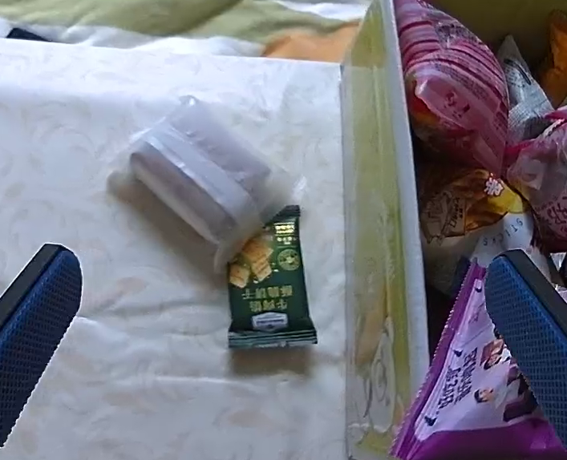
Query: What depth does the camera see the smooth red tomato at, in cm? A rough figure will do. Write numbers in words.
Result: Smooth red tomato not visible
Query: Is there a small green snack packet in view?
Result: Yes
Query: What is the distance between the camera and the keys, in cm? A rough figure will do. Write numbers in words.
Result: Not visible
